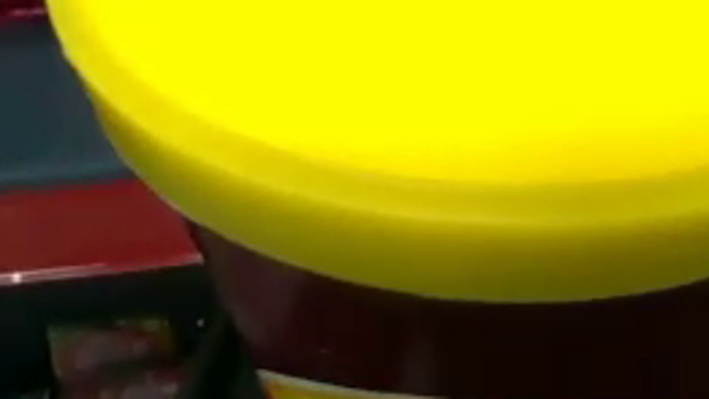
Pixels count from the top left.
### Nearer to camera: pixel x=28, y=375, or pixel x=158, y=242?
(A) pixel x=158, y=242
(B) pixel x=28, y=375
A

### is the camera less than 500 millimetres away from pixel x=126, y=392
(A) Yes
(B) No
B

### Pixel x=112, y=310 vs pixel x=25, y=229, which is nearer the lens?
(A) pixel x=25, y=229
(B) pixel x=112, y=310
A

